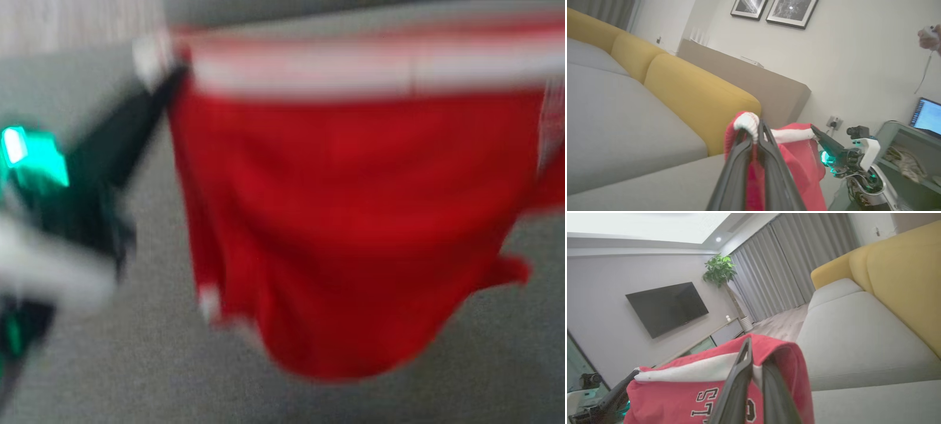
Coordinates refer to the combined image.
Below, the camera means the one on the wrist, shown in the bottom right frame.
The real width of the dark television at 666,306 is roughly 0.73 meters.
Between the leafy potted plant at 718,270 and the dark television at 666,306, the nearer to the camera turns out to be the dark television.
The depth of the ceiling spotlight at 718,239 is 3.63 meters.
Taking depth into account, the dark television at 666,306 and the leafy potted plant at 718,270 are 1.52 meters apart.
